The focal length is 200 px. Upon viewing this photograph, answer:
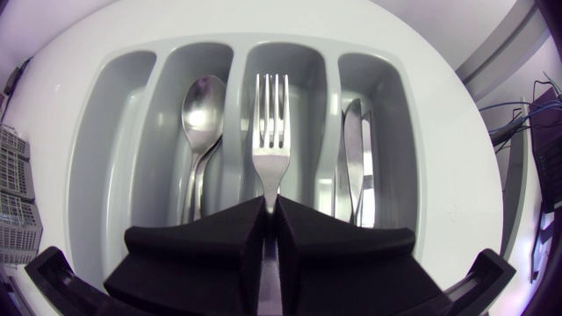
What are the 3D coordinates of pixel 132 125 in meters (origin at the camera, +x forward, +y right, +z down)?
(0.171, -0.148, -0.024)

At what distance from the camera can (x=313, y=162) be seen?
0.140 metres

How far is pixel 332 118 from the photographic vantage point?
123mm

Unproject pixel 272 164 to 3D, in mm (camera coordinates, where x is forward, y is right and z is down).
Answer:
(101, 0, 8)

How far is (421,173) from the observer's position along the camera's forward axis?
0.351 ft

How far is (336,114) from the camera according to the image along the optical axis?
12.3 cm

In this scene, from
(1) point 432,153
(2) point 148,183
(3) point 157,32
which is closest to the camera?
(2) point 148,183

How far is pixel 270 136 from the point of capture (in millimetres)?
106

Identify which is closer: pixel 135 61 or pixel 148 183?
pixel 148 183

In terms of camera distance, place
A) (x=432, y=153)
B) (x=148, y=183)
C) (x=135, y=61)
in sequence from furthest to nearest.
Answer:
(x=432, y=153) > (x=135, y=61) > (x=148, y=183)

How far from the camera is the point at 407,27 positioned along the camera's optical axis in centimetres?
23.8

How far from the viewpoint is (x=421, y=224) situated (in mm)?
98

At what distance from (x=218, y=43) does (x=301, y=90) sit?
82 mm

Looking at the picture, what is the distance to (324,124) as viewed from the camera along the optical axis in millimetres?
125

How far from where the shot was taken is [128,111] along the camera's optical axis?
17.5 centimetres

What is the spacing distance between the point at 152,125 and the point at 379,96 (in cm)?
18.6

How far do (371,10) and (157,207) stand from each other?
0.392 m

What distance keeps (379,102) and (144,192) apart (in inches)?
7.94

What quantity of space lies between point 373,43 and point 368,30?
2.9 centimetres

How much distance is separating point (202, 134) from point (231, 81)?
0.053 m

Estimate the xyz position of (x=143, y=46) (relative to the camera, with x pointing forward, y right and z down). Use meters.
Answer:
(0.133, -0.115, -0.090)

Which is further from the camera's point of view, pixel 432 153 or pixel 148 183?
pixel 432 153

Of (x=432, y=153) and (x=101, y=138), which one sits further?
(x=432, y=153)
